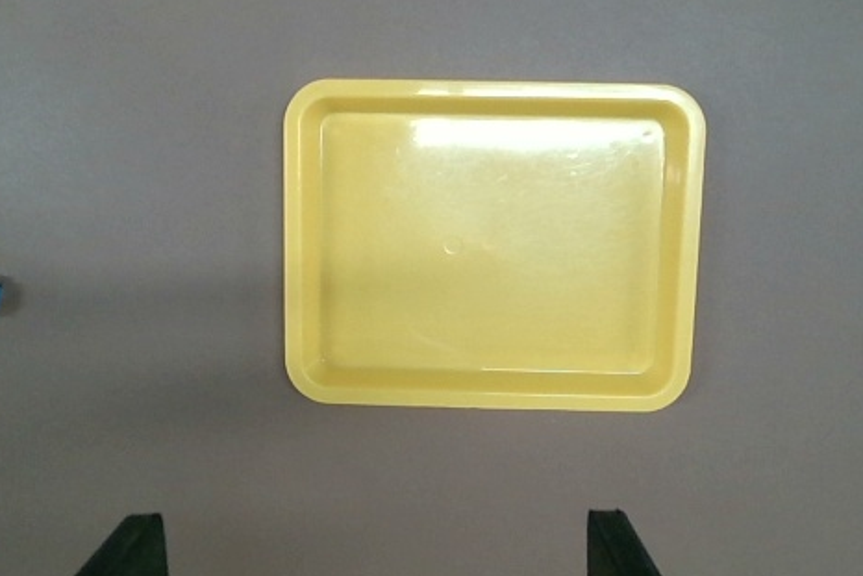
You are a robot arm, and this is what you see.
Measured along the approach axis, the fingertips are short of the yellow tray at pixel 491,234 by 44 centimetres.
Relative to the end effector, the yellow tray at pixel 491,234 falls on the right.
